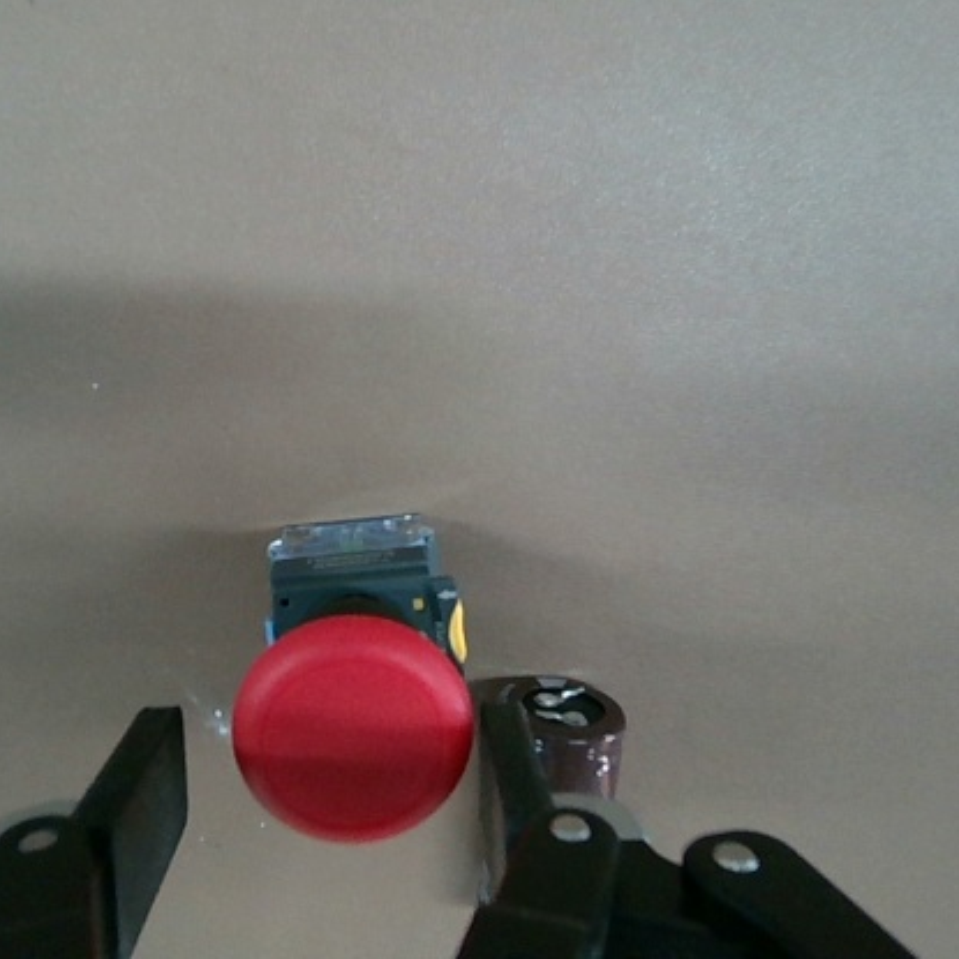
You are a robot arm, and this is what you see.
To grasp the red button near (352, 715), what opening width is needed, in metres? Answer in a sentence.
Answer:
In reality, the red button near (352, 715) is 0.036 m wide.
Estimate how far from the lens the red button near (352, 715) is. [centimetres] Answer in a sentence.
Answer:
The range from the camera to the red button near (352, 715) is 13.4 cm.
